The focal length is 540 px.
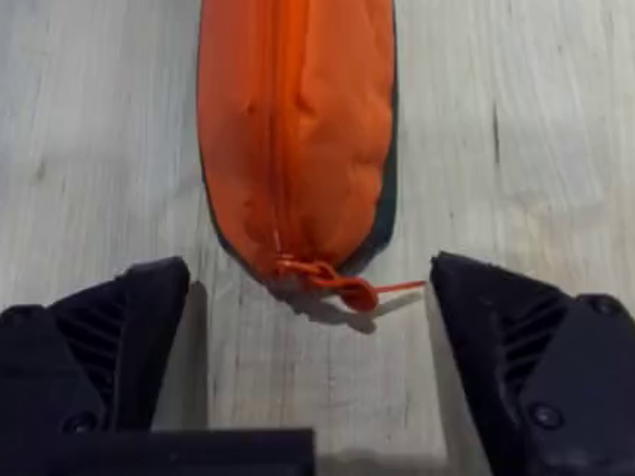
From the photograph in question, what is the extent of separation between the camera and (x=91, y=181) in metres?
0.244

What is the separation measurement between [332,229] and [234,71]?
0.196 ft

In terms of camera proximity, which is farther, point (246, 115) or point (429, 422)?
point (429, 422)

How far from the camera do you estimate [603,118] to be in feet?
0.823

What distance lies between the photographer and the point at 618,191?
0.241 metres

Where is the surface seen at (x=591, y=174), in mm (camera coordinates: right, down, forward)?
(123, -29, 243)

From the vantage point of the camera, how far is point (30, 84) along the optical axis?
10.15 inches

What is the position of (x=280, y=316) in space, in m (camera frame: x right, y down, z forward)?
(-0.016, 0.033, 0.227)

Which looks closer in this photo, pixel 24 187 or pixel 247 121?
pixel 247 121

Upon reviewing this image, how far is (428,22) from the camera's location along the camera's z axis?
0.266 m

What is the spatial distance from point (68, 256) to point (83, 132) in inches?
2.36

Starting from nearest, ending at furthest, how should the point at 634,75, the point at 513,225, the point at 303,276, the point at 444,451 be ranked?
the point at 303,276
the point at 444,451
the point at 513,225
the point at 634,75

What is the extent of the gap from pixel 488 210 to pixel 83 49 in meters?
0.210

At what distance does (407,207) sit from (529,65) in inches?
3.73

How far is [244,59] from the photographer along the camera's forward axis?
0.162 metres

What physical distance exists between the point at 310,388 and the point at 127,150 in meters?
0.136

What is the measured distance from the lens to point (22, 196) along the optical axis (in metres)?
0.242

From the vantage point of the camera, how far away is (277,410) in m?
0.216

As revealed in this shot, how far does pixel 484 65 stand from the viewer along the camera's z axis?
0.849ft

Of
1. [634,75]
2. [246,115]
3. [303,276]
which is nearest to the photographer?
[246,115]

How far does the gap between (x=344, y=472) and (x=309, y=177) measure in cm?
12.0

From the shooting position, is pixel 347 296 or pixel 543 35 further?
pixel 543 35

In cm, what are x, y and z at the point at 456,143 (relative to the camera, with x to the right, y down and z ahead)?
(6.4, -4.4, 24.8)
